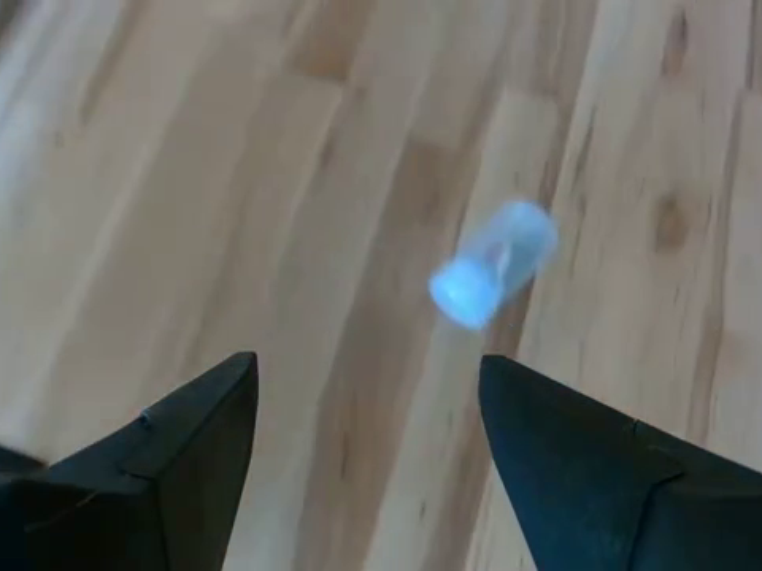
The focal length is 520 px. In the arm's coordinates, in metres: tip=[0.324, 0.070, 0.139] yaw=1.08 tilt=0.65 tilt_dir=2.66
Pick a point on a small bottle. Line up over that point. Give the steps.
Small bottle: pixel (504, 254)
Going straight down, the gripper lands at: (355, 421)
Gap right in the image ≈ 0.070 m
Gap up in the image ≈ 0.076 m
Image right, in the arm's axes = (cos(yaw), sin(yaw)) = (cos(1.08), sin(1.08)) = (0.471, 0.882)
Image up, in the arm's axes = (-sin(yaw), cos(yaw)) = (-0.882, 0.471)
Move = gap right · image right + gap up · image up = 0.070 · (0.471, 0.882) + 0.076 · (-0.882, 0.471) = (-0.034, 0.098) m
New position = tip + move = (0.324, 0.070) + (-0.034, 0.098) = (0.290, 0.168) m
Distance to move = √((-0.034)² + 0.098²) = 0.104 m
Lined up before moving (within 0.02 m)? 0.104 ≥ 0.02, so no
